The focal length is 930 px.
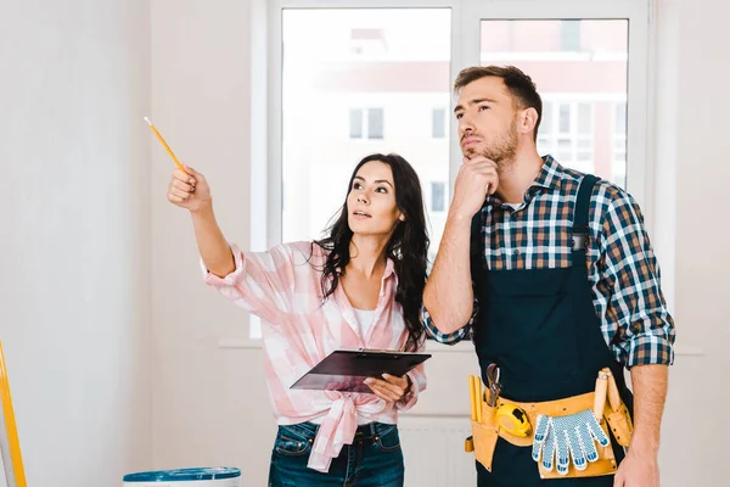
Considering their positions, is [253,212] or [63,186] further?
[253,212]

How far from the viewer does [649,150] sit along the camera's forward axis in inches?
137

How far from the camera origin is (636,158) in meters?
3.48

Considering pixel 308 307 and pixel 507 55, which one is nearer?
pixel 308 307

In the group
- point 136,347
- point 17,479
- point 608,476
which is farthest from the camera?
point 136,347

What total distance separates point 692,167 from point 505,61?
0.80m

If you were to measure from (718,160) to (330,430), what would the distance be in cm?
188

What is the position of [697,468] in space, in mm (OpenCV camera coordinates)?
(1134, 765, 3166)

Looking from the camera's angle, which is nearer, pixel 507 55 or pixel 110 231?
pixel 110 231

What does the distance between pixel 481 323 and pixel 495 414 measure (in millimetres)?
197

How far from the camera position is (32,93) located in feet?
7.19

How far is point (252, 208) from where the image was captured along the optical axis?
10.7 ft

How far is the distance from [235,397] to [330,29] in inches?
56.2

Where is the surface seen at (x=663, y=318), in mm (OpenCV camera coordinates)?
(584, 146, 1816)

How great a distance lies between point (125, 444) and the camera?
298 cm

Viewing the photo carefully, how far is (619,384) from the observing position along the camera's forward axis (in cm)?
191

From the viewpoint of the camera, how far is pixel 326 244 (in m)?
2.19

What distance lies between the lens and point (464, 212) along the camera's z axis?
1907 millimetres

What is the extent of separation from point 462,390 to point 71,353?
1373 mm

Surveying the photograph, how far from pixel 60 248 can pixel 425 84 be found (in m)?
1.66

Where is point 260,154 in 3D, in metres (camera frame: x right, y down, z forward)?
(-0.38, -0.33, 3.43)

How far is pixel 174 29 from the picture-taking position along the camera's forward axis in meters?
3.25

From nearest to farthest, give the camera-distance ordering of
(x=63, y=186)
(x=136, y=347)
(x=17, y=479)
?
1. (x=17, y=479)
2. (x=63, y=186)
3. (x=136, y=347)
